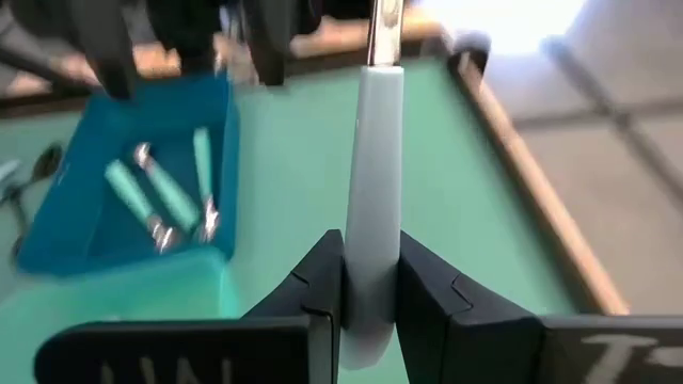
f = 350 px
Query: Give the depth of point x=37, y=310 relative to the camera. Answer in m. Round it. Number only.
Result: 0.30
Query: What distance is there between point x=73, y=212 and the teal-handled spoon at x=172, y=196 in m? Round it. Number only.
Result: 0.10
